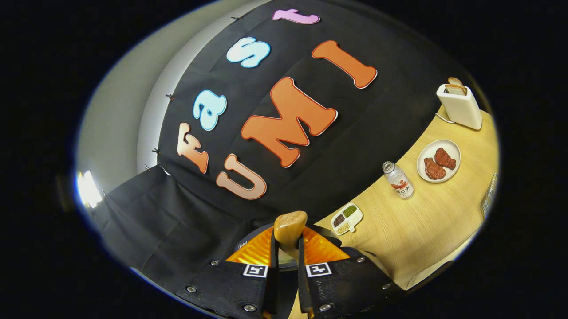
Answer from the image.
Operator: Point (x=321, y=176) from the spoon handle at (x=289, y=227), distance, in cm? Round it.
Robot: 56 centimetres
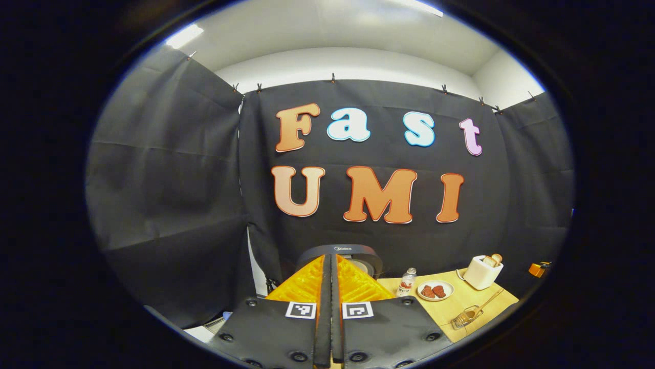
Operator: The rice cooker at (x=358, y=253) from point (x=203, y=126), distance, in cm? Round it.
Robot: 87 centimetres
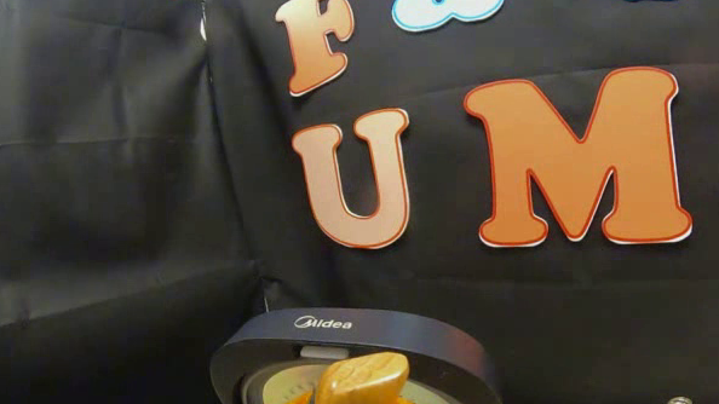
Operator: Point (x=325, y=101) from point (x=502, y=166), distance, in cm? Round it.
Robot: 39 centimetres
